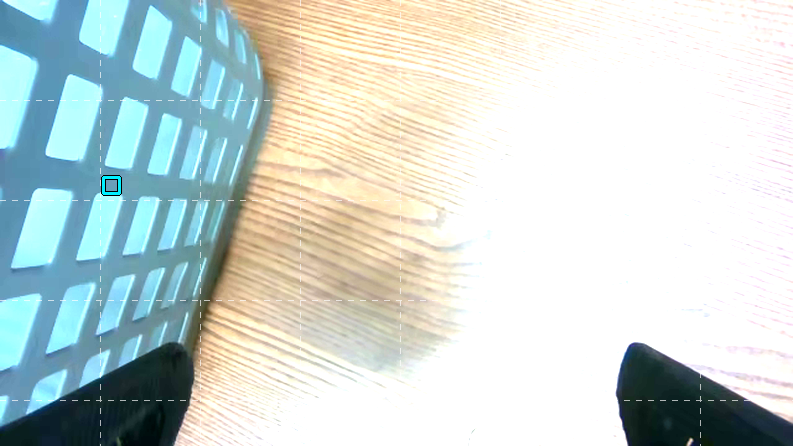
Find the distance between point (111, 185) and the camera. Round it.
15 centimeters
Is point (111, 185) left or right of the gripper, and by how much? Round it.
left 11 centimeters
